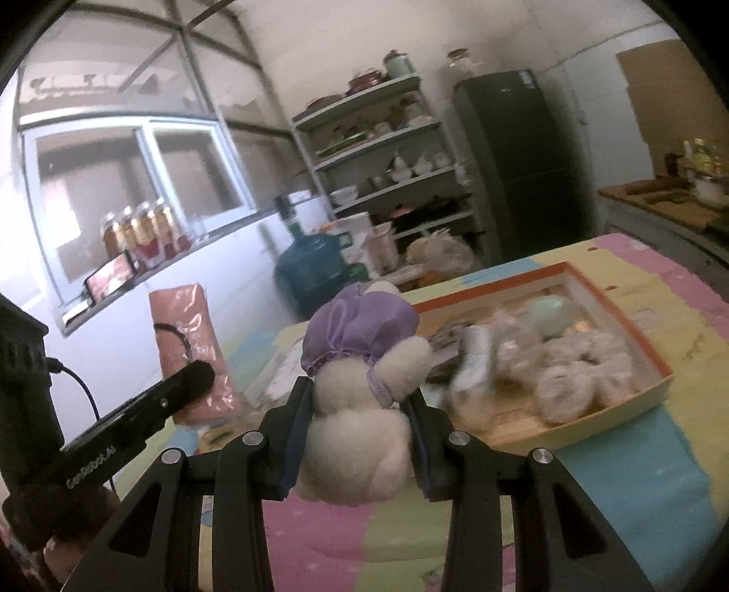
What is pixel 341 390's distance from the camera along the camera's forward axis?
3.81 inches

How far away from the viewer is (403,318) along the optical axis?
0.378 ft

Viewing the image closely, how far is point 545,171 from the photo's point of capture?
1344 millimetres

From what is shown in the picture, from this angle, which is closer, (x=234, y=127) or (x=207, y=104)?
(x=207, y=104)

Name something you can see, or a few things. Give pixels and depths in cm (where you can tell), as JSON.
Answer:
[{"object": "white plush toy", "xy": [360, 424], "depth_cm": 8.9}, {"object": "worktop", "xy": [638, 478]}]

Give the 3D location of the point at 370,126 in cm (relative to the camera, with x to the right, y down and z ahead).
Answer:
(9.4, -144.3, 184.5)

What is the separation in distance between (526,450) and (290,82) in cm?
269.1

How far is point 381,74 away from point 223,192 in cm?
143.8

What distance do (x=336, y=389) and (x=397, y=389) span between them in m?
0.022

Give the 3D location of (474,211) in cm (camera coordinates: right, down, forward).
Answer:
(81.8, -70.2, 177.1)

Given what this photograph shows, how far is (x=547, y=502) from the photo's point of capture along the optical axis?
45 millimetres

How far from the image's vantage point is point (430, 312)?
1.180 ft

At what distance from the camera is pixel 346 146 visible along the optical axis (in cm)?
172.0

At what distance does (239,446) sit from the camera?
0.071 m

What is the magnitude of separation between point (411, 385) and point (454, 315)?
0.896 ft

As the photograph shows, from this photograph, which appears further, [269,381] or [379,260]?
[379,260]

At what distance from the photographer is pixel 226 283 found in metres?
0.813

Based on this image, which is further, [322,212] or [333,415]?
[322,212]
